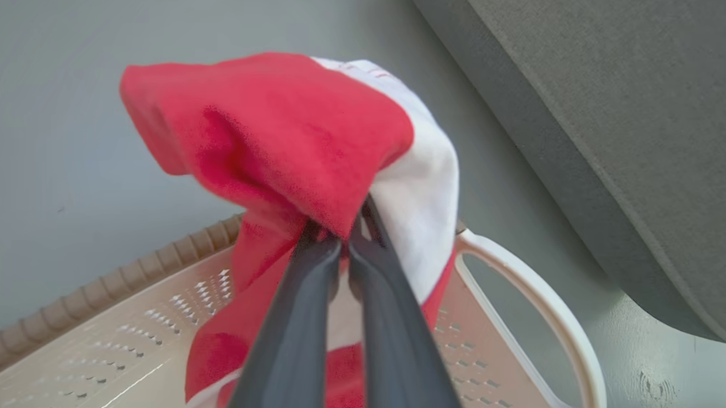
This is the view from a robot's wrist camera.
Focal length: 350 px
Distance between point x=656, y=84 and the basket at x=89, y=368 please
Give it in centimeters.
38.7 cm

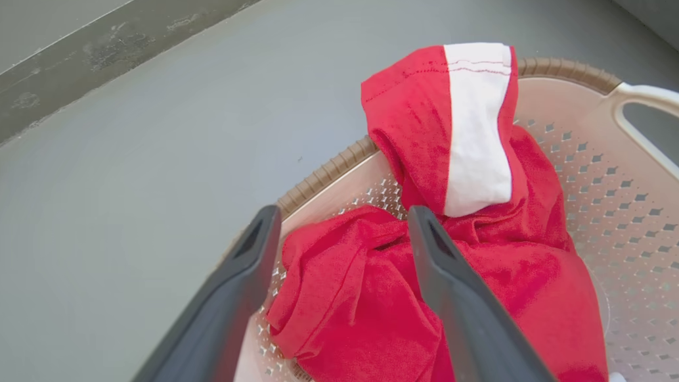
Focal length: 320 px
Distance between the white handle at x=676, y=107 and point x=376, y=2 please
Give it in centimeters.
36.8 cm

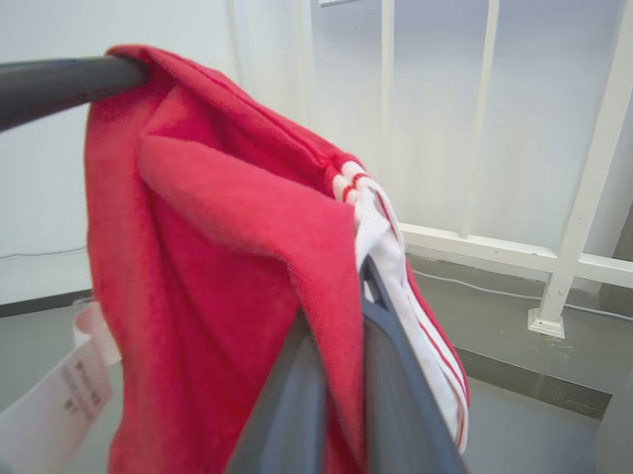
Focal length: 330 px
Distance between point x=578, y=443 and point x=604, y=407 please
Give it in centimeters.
8.4 cm

